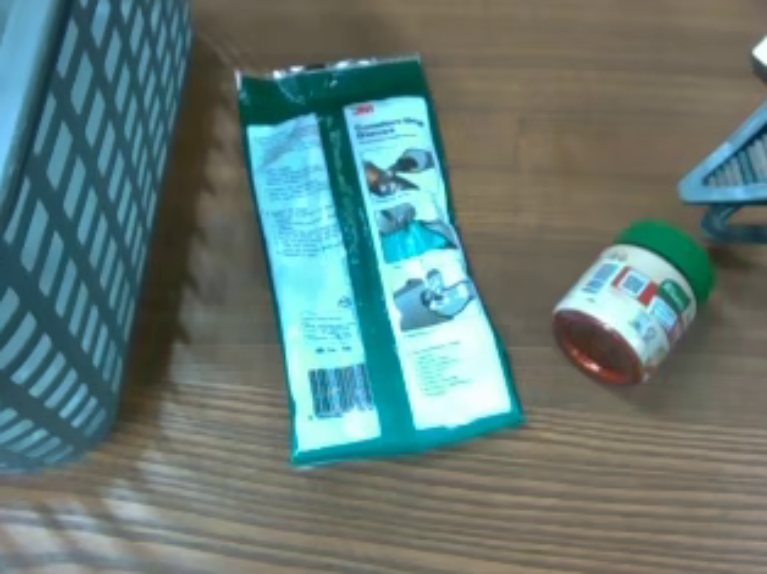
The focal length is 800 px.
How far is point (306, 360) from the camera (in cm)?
47.7
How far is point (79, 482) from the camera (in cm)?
45.9
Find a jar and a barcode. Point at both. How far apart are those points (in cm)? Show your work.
Jar: at (631, 304), depth ≈ 44.4 cm
Barcode: at (338, 384), depth ≈ 47.2 cm
Offset across the image ≈ 17.3 cm
Depth offset = 47.2 − 44.4 = 2.8 cm
Straight-line distance = √(offset across the image² + depth offset²) = √(17.3² + 2.8²) = 17.5 cm
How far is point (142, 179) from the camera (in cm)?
44.1
